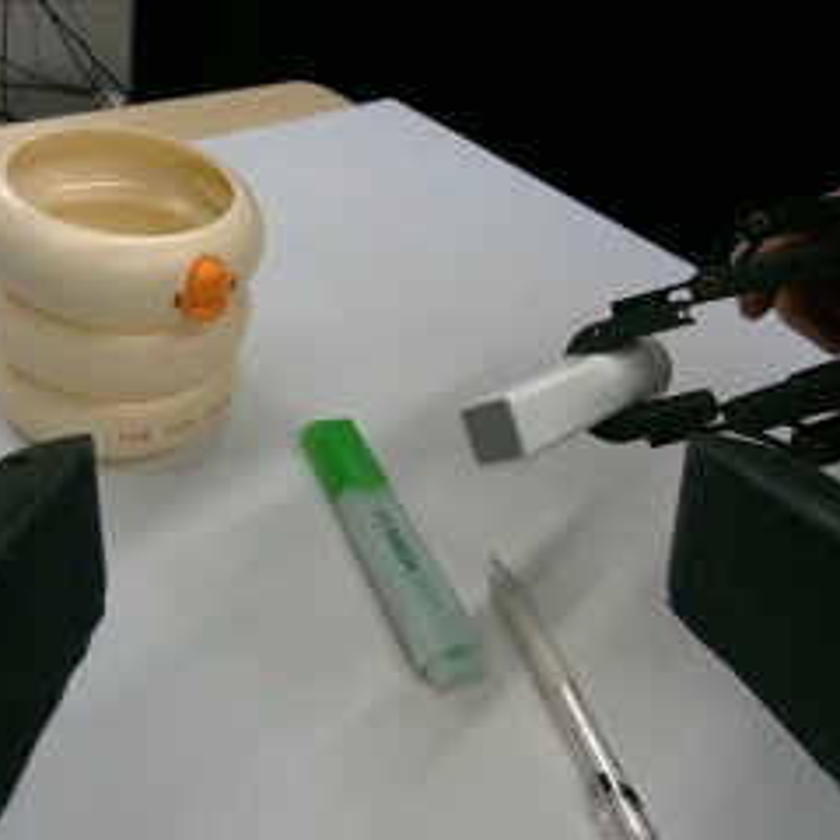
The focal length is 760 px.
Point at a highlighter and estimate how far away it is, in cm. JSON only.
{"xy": [435, 624], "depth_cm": 26.3}
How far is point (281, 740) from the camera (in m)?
0.24
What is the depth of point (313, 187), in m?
0.52
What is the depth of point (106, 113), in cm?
57.8
